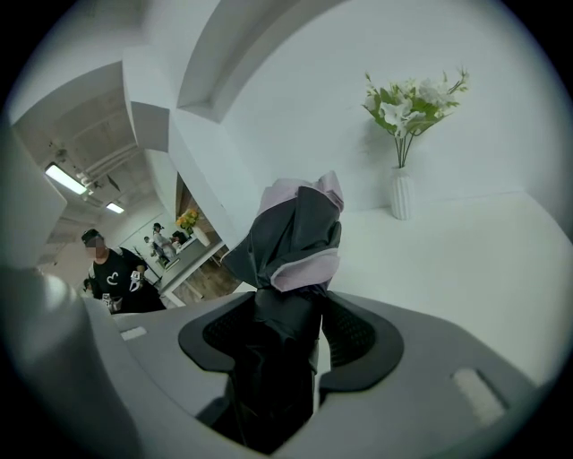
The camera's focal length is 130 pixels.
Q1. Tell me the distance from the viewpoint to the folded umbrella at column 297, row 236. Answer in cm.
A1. The depth is 10.1 centimeters.

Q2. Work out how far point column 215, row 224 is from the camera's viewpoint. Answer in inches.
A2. 30.4 inches, roughly.

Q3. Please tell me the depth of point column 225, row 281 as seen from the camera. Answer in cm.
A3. Maybe 193.2 centimeters.

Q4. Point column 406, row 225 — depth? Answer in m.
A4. The camera is 0.251 meters from point column 406, row 225.

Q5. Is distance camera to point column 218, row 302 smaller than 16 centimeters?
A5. yes

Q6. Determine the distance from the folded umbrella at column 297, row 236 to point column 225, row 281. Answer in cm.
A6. I'd say 224.5 centimeters.

